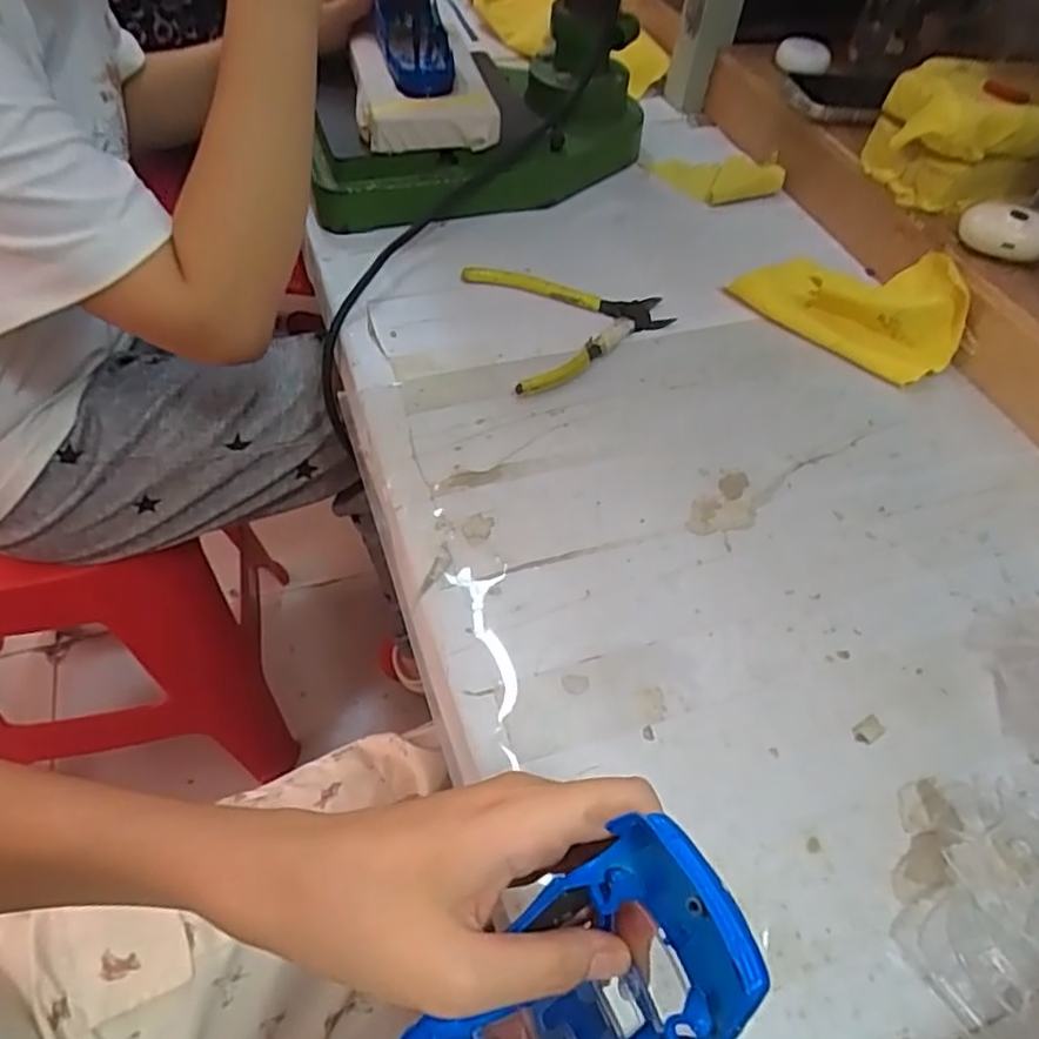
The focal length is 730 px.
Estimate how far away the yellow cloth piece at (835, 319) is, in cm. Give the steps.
Edge pixels: (726, 292), (965, 281)
Physical span across the line of sight: about 18.0 cm
Span in pixels = sqrt((965 - 726)^2 + (292 - 281)^2) = 239 px
Distance from the camera = focal length * physical span / span in pixels = 730 * 18.0 / 239 = 55.0 cm
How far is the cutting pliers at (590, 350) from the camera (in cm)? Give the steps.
Edge pixels: (462, 271), (675, 320)
Physical span across the line of sight: about 15.7 cm
Span in pixels = sqrt((675 - 462)^2 + (320 - 271)^2) = 219 px
Distance from the camera = focal length * physical span / span in pixels = 730 * 15.7 / 219 = 52.3 cm
